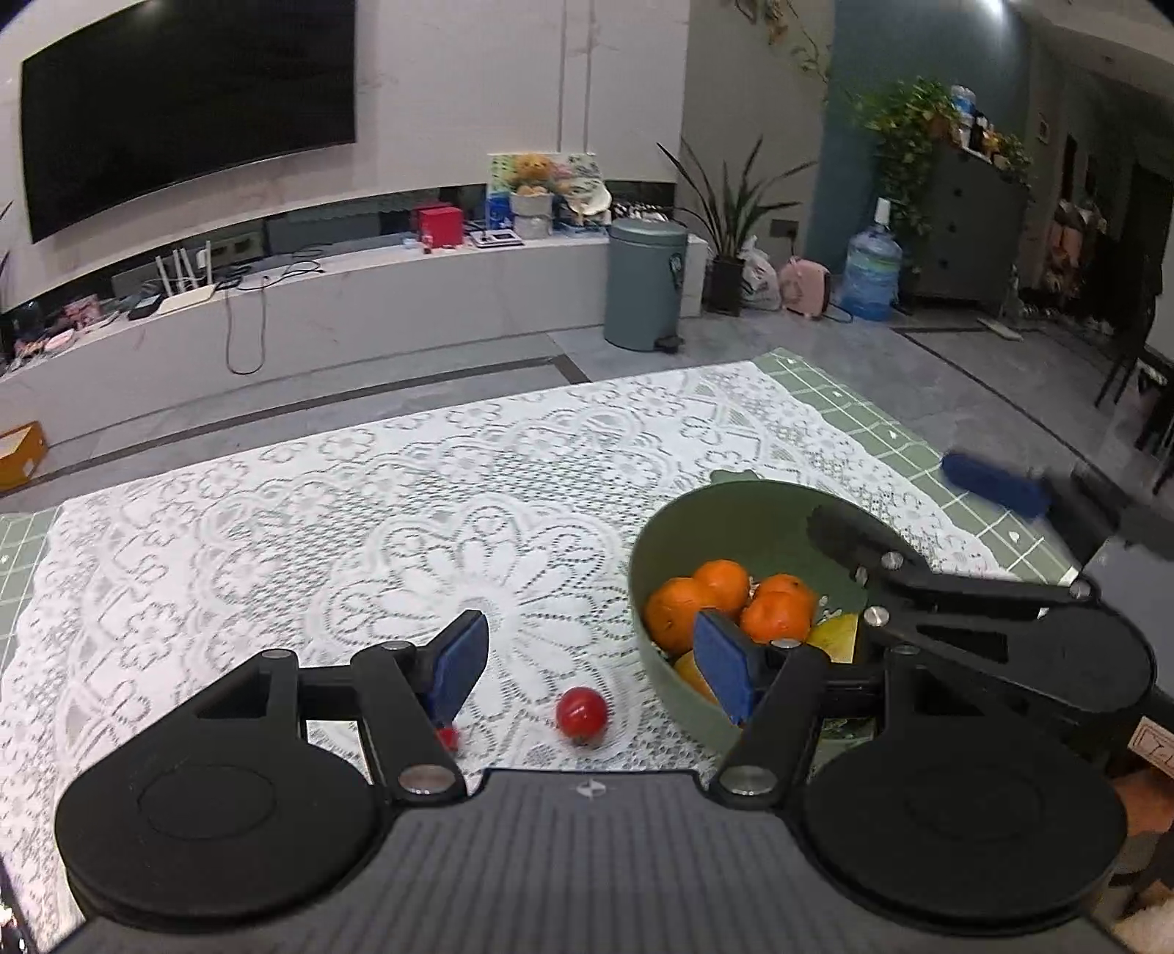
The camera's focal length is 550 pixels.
Quick check: width of the grey bin? Answer: 23.4 cm
quick check: the grey bin or the orange at (727, 577) closer to cam? Answer: the orange
